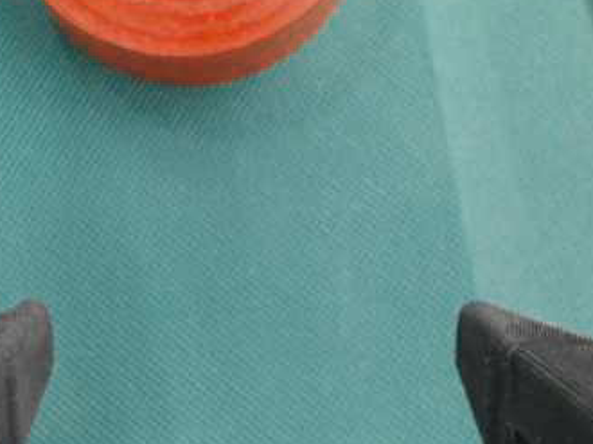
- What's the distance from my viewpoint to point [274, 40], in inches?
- About 9.1 inches from the camera.
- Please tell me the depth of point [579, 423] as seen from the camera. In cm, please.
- 11.7 centimetres, roughly.
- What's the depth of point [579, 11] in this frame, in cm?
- Looks like 25.0 centimetres.
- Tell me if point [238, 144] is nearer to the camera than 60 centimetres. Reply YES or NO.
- YES.
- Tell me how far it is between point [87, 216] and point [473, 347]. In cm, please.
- 10.6 centimetres
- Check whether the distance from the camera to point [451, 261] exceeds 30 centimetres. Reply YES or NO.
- NO.
